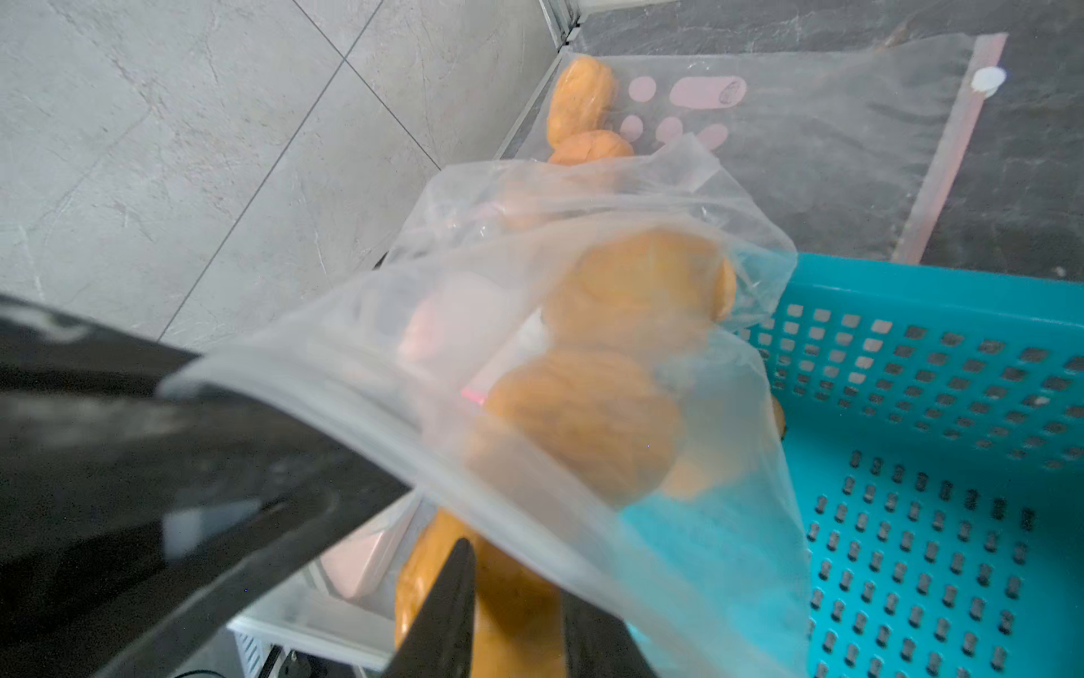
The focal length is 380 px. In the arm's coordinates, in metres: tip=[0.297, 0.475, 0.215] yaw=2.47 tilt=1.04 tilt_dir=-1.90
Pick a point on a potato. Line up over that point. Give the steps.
Potato: at (516, 625)
Spot straight below the gripper: (524, 556)
Error right in the image ≈ 0.004 m
Error up in the image ≈ -0.013 m
Image right, in the arm's axes = (cos(yaw), sin(yaw)) = (cos(2.47), sin(2.47)) = (-0.783, 0.622)
Image up, in the arm's axes = (-sin(yaw), cos(yaw)) = (-0.622, -0.783)
Move = error right × image right + error up × image up = 0.004 × (-0.783, 0.622) + (-0.013) × (-0.622, -0.783) = (0.005, 0.013) m
New position = tip + move = (0.297, 0.475) + (0.005, 0.013) = (0.302, 0.488) m
Length of the move = √(0.005² + 0.013²) = 0.014 m
Lined up before moving (within 0.02 m)? 0.014 < 0.02, so yes
